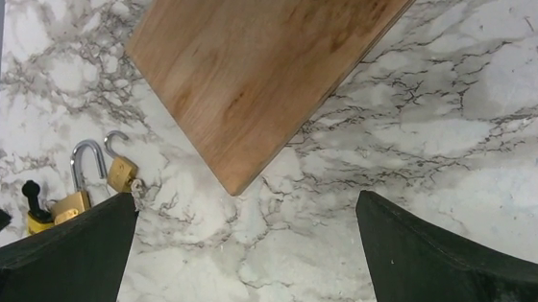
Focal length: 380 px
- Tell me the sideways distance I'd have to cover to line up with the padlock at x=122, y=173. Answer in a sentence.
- Laterally, the padlock at x=122, y=173 lies away from the gripper tips by 14.8 centimetres to the left.
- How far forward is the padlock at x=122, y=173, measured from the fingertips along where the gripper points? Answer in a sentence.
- For the fingertips to be even with the padlock at x=122, y=173, the arm must advance 17.4 centimetres.
